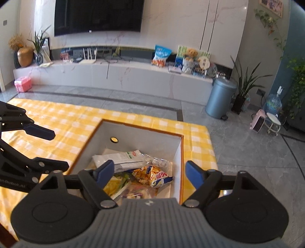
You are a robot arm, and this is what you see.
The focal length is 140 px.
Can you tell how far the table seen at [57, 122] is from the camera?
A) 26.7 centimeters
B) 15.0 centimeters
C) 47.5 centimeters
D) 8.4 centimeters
C
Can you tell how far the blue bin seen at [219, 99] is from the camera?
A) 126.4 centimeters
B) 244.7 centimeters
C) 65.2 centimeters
A
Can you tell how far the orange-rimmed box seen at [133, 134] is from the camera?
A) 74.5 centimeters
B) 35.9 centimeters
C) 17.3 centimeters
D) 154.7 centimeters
B
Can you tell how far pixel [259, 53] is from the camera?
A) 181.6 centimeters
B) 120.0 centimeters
B
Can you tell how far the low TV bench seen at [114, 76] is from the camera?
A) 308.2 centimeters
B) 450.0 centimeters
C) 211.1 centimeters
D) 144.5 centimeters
D
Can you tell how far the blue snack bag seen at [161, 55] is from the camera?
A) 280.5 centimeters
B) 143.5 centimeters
B
